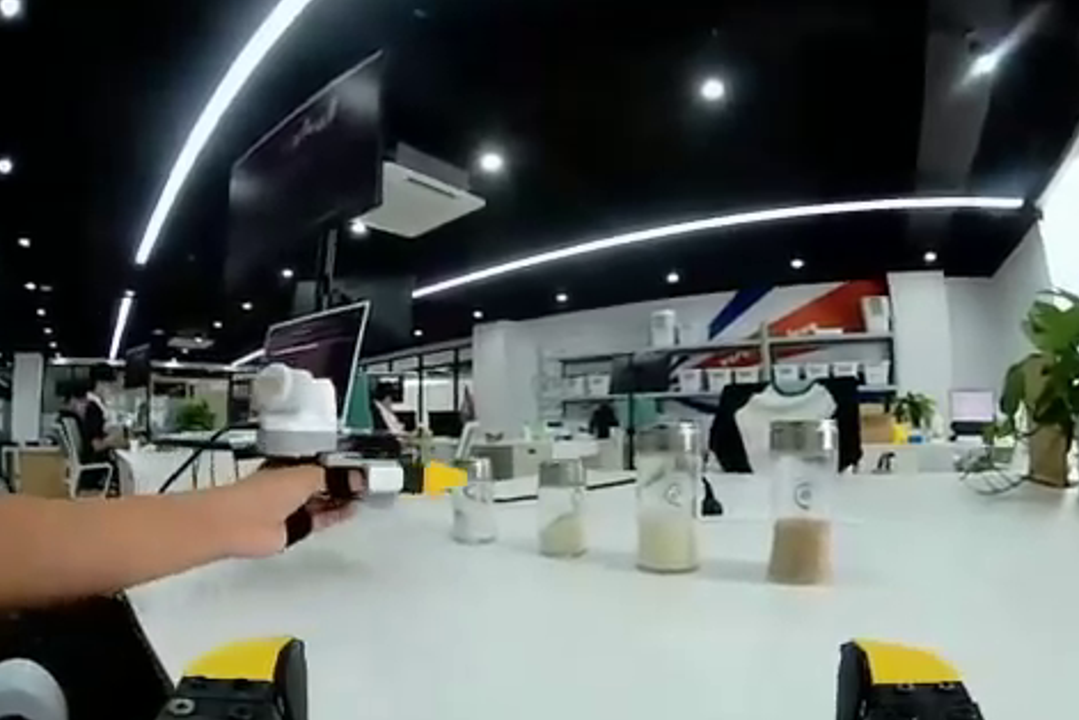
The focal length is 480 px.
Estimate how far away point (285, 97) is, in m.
2.065
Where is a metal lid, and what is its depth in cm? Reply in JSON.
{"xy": [555, 475], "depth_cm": 43.7}
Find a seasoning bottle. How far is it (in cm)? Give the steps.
Position in the image: (665, 452)
Edges: (638, 497), (699, 497)
Size in pixels = 699 - 638 = 61 px
Real size ≈ 5.0 cm
Distance from the camera = focal length × real size / size in pixels = 480 × 5.0 / 61 = 39.3 cm
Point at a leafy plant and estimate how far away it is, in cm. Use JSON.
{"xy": [915, 409], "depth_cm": 249.5}
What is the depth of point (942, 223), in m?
3.441
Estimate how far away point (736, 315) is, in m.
5.185
